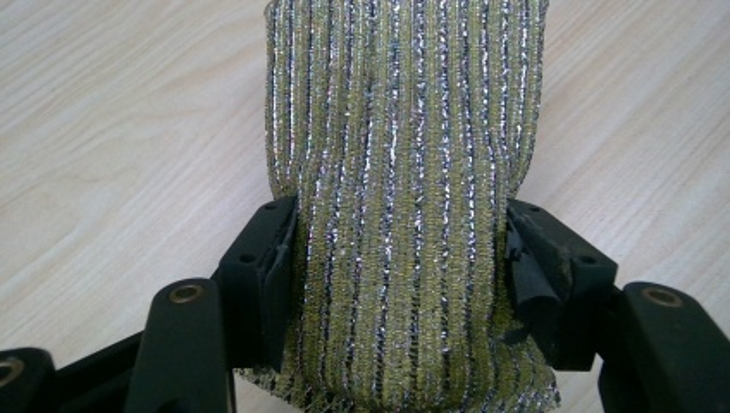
(1) Locate a sponge with one point.
Solution: (405, 129)
